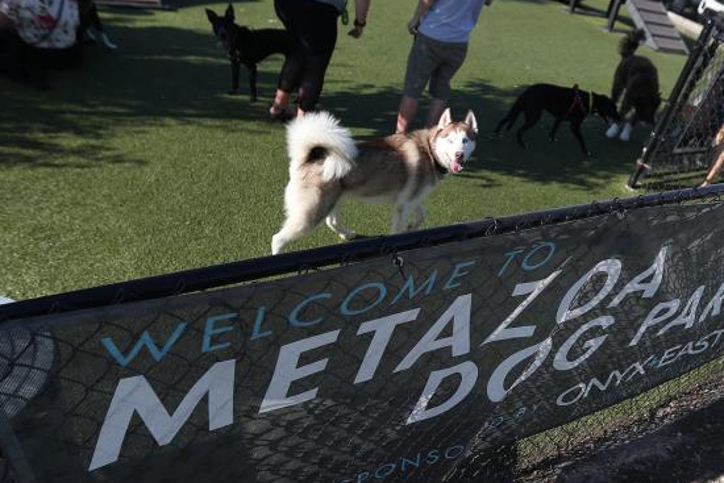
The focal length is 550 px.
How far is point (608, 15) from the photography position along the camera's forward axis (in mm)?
13312

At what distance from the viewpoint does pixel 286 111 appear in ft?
19.1

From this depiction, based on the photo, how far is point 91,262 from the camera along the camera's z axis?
3.76m

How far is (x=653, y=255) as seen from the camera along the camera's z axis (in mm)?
2048

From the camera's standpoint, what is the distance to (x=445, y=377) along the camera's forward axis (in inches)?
74.3

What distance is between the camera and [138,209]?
429 centimetres

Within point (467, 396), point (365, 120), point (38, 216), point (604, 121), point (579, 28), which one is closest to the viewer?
point (467, 396)

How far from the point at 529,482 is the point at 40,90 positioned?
5.37 metres

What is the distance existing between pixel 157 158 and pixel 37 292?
1724 millimetres

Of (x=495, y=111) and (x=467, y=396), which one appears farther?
(x=495, y=111)

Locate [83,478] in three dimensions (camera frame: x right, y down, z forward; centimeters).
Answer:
(-65, 57, 141)

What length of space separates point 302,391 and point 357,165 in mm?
2270

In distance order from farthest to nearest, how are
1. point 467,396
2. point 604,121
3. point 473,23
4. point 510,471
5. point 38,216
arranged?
point 604,121 → point 473,23 → point 38,216 → point 510,471 → point 467,396

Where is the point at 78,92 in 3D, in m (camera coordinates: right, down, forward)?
(-2.50, -1.32, 5.72)

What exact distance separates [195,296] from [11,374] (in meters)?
0.35

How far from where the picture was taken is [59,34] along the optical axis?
5.61 metres

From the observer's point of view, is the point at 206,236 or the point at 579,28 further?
the point at 579,28

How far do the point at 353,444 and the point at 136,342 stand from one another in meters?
0.88

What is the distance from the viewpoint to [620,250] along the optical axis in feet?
6.30

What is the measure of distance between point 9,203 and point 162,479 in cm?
331

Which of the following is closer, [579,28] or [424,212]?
[424,212]

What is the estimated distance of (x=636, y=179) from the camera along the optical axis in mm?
5756

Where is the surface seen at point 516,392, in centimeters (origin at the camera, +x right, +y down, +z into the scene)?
(65, 64, 219)
